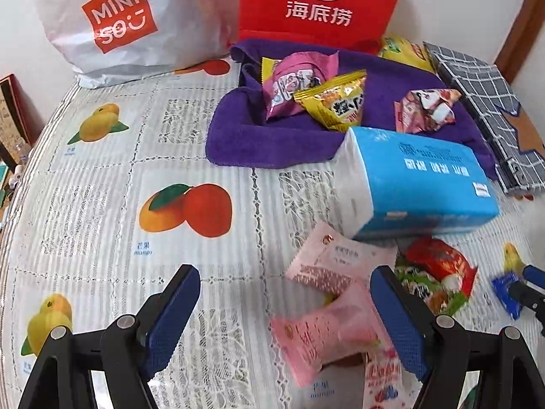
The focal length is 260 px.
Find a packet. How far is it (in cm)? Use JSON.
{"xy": [328, 261], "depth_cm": 18.7}
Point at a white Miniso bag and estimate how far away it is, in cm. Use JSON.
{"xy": [125, 7], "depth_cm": 20.6}
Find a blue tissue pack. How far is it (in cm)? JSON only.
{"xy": [396, 183], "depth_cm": 18.2}
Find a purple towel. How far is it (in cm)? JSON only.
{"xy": [241, 139], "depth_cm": 22.4}
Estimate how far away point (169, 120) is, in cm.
26.5
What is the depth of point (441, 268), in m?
0.181
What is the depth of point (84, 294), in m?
0.154
